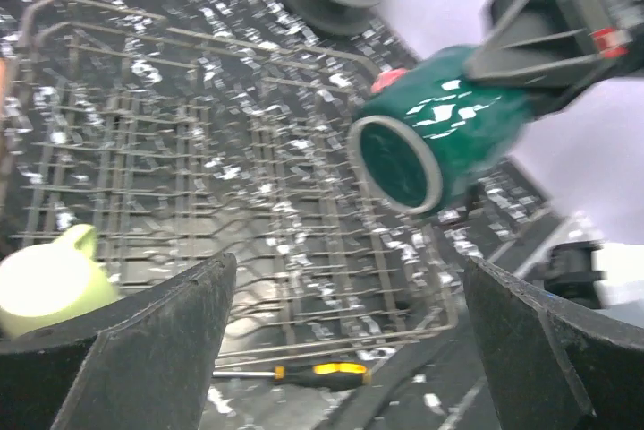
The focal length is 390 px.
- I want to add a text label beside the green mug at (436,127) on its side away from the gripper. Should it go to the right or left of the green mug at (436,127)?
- Right.
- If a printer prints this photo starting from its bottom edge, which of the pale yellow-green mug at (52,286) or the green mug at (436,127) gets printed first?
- The pale yellow-green mug.
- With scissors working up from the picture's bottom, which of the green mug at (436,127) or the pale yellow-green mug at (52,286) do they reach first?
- The pale yellow-green mug.
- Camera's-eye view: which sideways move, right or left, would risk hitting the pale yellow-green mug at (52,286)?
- Left.
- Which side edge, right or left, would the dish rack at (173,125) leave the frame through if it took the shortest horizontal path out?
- Left.
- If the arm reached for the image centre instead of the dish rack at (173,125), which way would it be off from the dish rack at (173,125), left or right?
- Right.
